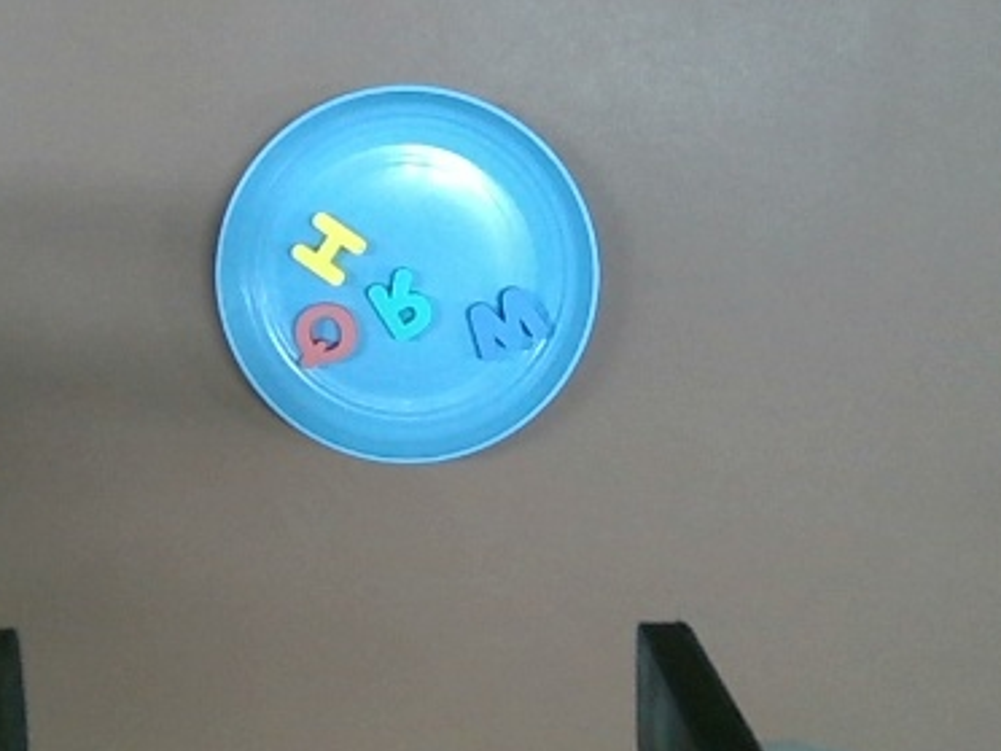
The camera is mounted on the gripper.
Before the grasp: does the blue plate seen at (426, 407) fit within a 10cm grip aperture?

No.

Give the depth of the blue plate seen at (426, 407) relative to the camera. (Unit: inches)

22.1in.

